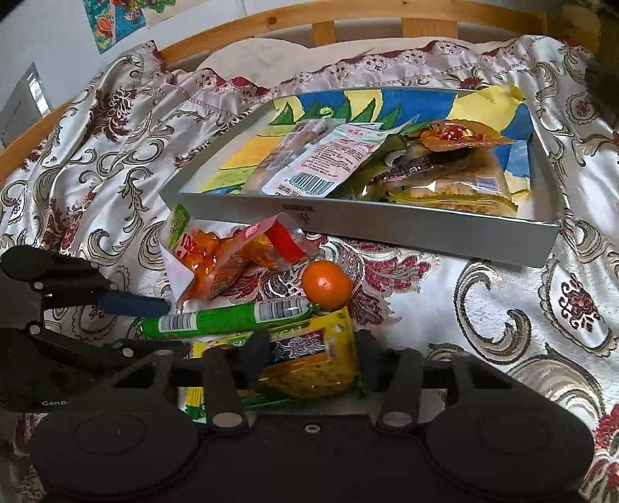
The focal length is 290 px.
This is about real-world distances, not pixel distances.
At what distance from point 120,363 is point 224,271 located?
9.5 cm

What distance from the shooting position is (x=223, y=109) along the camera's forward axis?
46.8cm

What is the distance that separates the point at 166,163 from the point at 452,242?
0.411 m

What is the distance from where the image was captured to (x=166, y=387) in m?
0.066

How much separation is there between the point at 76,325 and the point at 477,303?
32.9 cm

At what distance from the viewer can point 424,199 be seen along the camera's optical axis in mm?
176

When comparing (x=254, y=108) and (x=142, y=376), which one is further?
(x=254, y=108)

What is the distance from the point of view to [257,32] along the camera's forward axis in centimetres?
48.7

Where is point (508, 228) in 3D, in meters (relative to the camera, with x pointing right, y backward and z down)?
(0.107, -0.132, -0.021)

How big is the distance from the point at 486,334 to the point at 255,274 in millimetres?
168

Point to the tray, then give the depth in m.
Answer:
[406, 229], 0.173 m

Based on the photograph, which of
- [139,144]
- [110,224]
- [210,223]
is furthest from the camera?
[139,144]

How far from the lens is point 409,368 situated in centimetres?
8.2

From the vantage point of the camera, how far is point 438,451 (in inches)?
1.73

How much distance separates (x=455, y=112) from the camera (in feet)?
0.931

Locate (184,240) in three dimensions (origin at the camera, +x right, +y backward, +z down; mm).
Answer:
(-103, -215, -22)

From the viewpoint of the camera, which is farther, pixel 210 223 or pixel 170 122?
pixel 170 122

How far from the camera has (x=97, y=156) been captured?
15.23 inches

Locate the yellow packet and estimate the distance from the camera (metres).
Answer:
(310, 359), 0.149 metres
